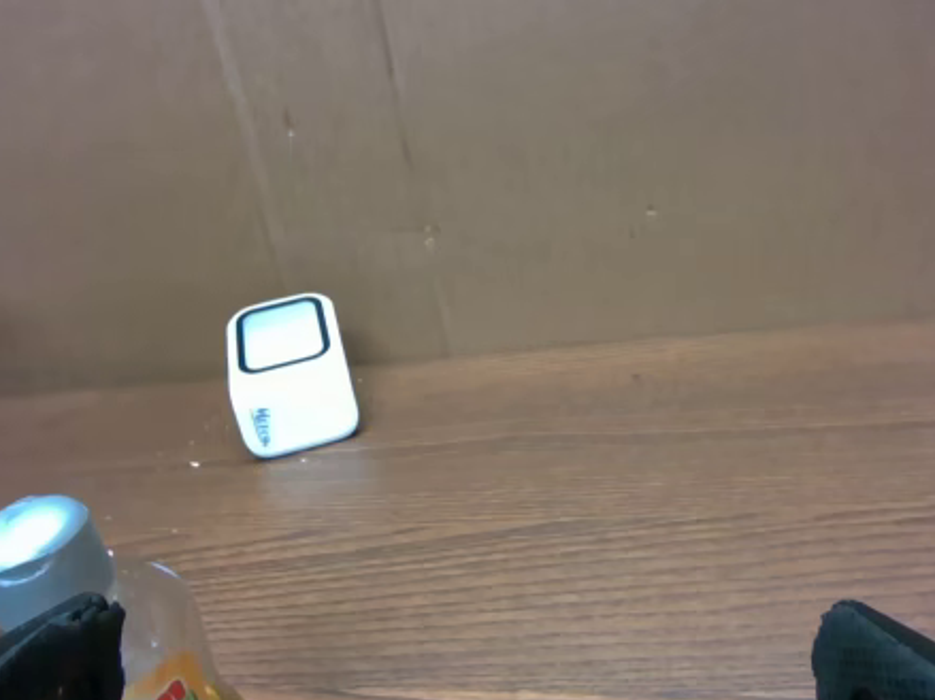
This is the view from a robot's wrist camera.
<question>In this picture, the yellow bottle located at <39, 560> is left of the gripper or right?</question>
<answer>left</answer>
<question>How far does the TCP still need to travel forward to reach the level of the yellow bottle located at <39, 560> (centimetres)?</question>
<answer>6.9</answer>
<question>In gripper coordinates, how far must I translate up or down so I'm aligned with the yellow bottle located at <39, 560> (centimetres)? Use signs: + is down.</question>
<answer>4.5</answer>
